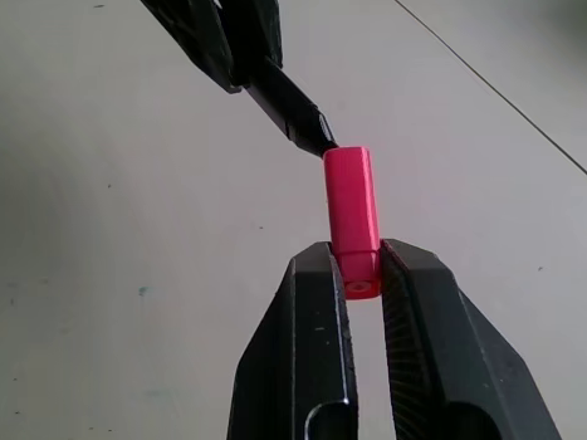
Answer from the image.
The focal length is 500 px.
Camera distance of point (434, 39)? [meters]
It's roughly 0.313 meters from the lens.
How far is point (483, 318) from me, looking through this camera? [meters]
Estimated at 0.071 meters.
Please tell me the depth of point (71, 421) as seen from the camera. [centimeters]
Its depth is about 15.9 centimeters.
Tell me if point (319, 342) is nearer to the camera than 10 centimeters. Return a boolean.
true
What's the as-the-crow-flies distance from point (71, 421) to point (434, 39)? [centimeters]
Straight line: 28.6 centimeters.
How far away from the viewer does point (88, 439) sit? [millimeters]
Estimated at 156 millimeters.
